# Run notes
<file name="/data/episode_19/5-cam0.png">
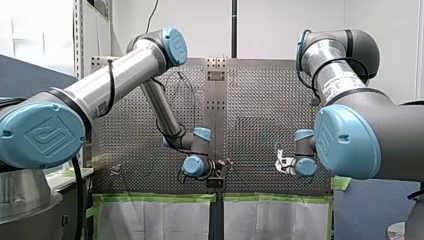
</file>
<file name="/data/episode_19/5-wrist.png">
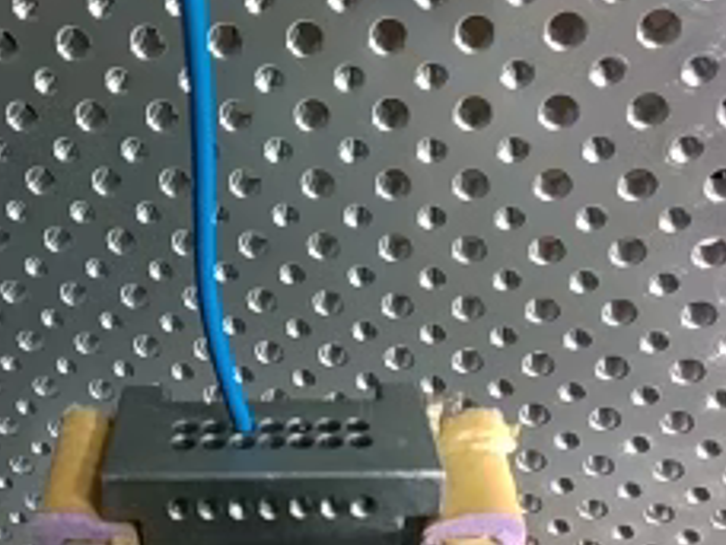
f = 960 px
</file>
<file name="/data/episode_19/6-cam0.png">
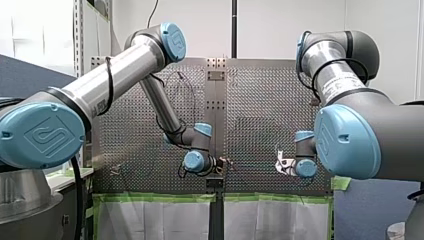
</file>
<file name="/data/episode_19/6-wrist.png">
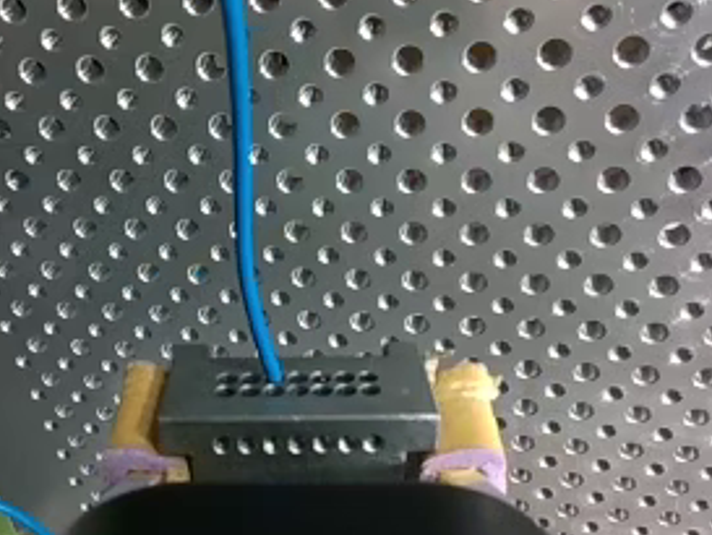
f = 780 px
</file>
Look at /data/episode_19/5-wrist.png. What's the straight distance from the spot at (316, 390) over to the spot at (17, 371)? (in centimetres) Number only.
10.2
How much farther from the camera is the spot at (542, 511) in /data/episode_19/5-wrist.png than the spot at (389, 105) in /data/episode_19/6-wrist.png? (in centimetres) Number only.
8.2
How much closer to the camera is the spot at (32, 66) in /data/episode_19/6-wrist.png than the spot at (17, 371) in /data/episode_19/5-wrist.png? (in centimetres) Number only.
6.4
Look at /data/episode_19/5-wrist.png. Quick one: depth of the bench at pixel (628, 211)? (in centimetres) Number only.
25.2
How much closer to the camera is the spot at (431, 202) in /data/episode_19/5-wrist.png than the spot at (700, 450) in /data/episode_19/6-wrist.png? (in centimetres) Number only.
5.2
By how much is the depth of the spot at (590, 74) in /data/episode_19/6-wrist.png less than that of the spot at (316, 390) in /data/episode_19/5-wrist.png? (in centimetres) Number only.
7.5
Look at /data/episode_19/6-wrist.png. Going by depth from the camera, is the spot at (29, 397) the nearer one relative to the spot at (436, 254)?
no
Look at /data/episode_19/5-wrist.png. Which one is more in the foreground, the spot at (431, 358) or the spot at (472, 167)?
spot at (472, 167)
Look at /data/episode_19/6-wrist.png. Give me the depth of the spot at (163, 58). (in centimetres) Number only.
23.9
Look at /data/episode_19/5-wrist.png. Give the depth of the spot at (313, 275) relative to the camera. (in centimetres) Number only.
27.6
